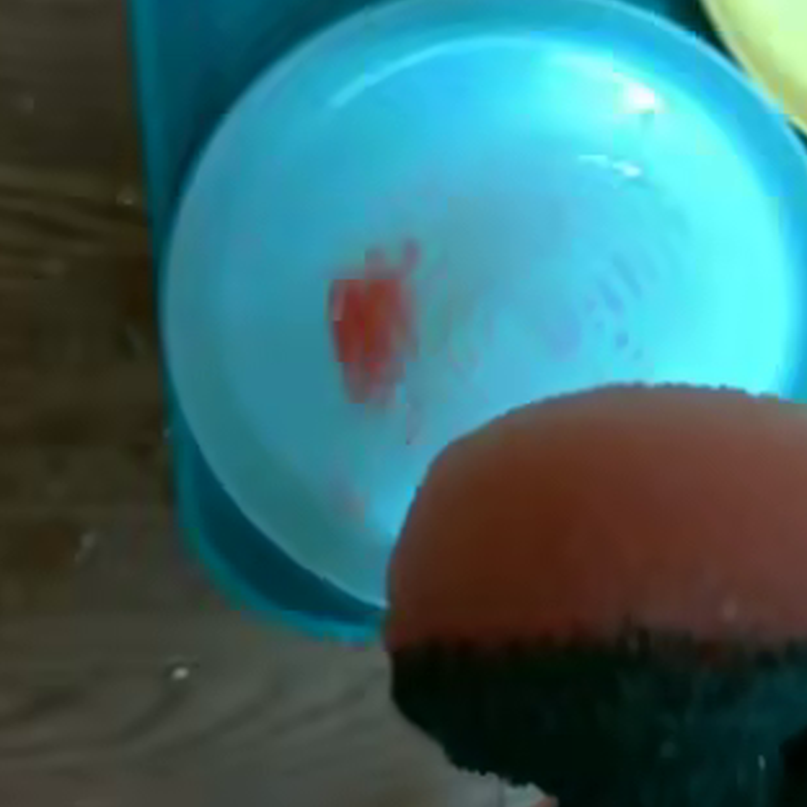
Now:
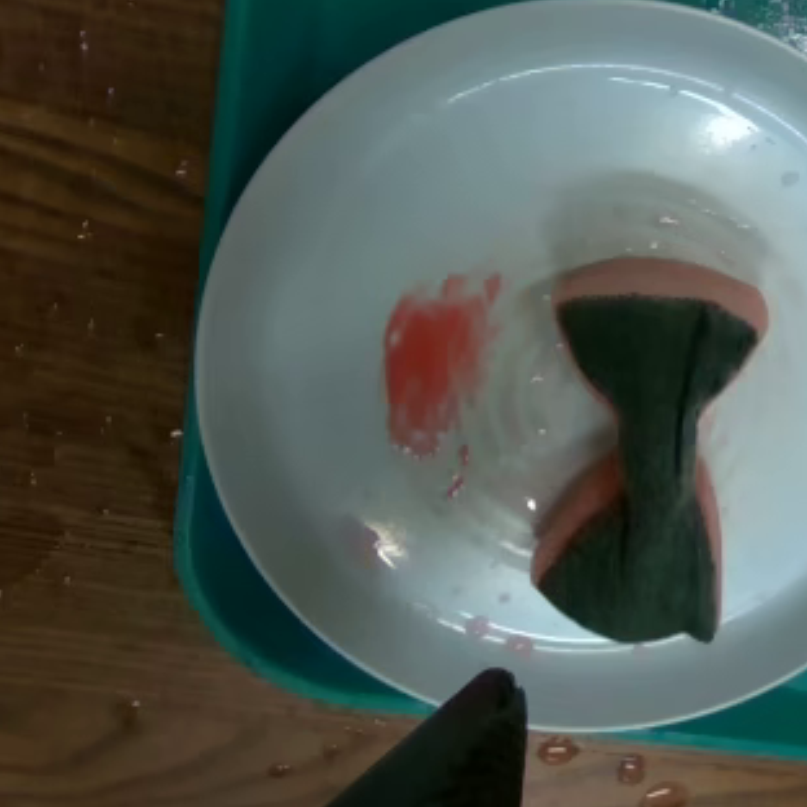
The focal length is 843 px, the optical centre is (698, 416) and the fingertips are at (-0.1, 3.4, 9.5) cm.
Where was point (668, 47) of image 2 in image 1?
[524, 21]
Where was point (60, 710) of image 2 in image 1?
[115, 686]
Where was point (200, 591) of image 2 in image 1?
[217, 559]
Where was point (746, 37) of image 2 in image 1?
[586, 5]
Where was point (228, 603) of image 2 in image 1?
[245, 568]
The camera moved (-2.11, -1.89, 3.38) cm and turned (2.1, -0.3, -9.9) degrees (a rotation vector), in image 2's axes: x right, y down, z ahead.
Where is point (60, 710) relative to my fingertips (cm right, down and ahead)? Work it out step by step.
Match in image 1: (115, 686)
Lens distortion: small
With the camera's turn undone = (115, 686) rotated by (-2.1, 0.3, 9.9) degrees = (75, 614)
Shift in y = 614 - 710 = -96 px
Pixels from centre = 614 - 416 = 198 px
Depth = (focal length * move down - pixels from centre * move ahead) / shift = (843 * (-1.89) - 198 * 3.38) / (-96) = (-1593.27 - 669.24) / (-96) = -2262.51 / (-96) = 23.6 cm
Right of the camera: about -18.1 cm
Down from the camera: about 8.3 cm
From the fingertips = (right, down, depth) - fingertips = (-18.1, 8.3, 23.6) - (-0.1, 3.4, 9.5) = (-18.0, 4.9, 14.1) cm
Between the fingers? no
